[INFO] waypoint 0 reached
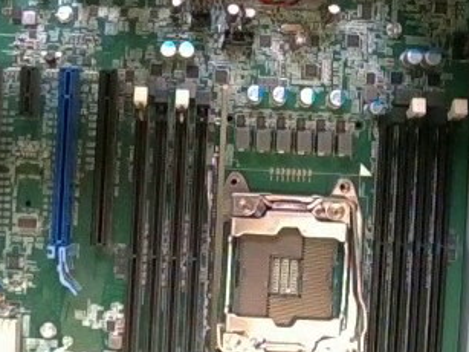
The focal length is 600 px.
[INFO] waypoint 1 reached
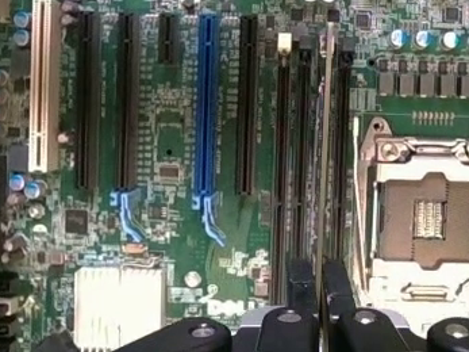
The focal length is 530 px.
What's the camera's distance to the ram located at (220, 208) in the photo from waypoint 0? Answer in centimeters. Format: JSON {"answer_cm": 30.6}
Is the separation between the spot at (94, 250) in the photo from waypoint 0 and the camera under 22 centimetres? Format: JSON {"answer": false}
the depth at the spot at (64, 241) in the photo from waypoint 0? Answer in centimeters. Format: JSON {"answer_cm": 29.4}
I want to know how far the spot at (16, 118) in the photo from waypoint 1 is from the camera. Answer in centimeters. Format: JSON {"answer_cm": 27.9}
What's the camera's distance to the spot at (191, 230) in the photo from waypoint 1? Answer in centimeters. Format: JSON {"answer_cm": 28.1}
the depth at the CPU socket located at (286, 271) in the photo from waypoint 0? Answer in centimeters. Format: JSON {"answer_cm": 31.1}
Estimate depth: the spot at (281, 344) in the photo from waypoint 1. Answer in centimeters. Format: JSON {"answer_cm": 10.3}
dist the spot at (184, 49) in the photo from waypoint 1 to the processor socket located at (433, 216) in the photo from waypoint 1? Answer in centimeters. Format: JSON {"answer_cm": 15.3}
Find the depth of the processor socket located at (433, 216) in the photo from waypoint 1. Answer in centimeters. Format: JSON {"answer_cm": 26.8}
